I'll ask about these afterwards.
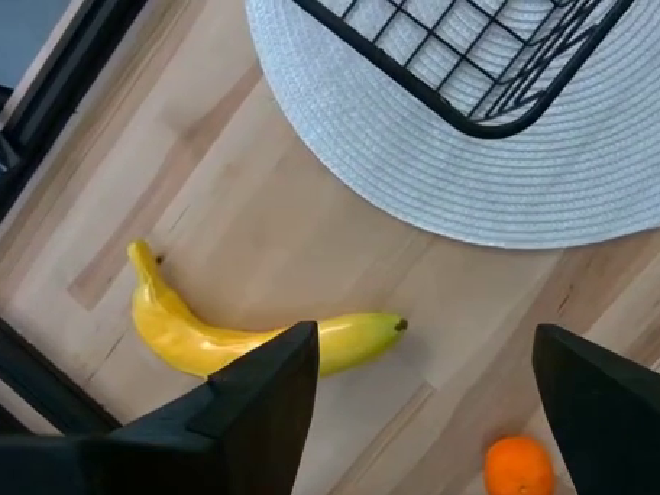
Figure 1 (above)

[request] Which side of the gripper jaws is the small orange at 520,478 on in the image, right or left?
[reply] right
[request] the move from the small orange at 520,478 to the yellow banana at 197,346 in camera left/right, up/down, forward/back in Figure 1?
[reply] left 20.1 centimeters, up 7.8 centimeters and forward 1.3 centimeters
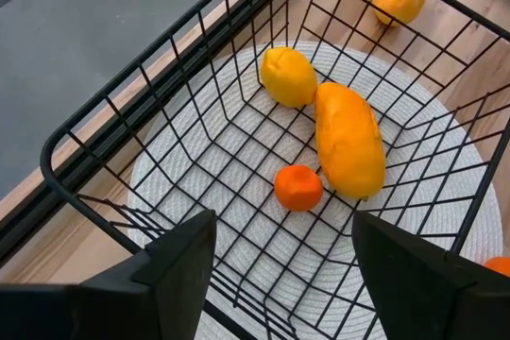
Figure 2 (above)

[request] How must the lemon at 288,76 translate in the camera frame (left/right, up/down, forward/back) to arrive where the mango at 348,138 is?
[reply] right 4.8 centimeters, down 6.4 centimeters and back 3.4 centimeters
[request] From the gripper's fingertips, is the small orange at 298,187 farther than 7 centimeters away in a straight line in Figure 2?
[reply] yep
